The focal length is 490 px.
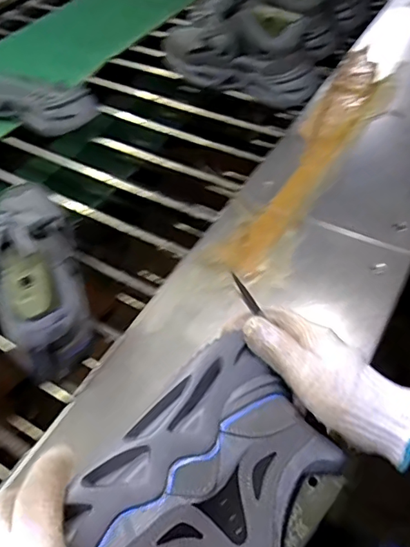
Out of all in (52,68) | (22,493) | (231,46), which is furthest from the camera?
(52,68)

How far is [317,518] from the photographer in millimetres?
358

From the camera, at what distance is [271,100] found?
80.3 centimetres

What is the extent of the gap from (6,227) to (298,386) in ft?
1.035

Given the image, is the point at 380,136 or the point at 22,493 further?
the point at 380,136

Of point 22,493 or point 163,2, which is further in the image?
point 163,2

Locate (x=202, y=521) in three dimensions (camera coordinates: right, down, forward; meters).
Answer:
(0.000, 0.162, 0.337)

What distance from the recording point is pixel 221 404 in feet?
1.191

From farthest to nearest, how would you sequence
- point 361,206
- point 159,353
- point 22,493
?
point 361,206 > point 159,353 > point 22,493

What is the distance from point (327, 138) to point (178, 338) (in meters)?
0.380

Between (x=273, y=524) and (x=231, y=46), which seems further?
(x=231, y=46)

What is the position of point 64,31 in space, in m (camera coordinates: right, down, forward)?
(-0.324, -0.560, 1.118)

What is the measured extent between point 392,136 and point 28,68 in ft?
2.602

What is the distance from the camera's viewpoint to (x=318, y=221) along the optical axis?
0.596 meters

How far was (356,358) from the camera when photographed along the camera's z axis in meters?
0.383

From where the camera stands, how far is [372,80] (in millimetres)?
763

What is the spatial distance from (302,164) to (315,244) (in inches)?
5.96

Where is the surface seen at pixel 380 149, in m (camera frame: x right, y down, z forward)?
(0.256, -0.180, 0.688)

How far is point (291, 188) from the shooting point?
62.8cm

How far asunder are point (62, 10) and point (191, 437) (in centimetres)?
113.1

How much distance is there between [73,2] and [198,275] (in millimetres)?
944

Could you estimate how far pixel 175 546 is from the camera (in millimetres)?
329

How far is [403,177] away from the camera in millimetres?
650
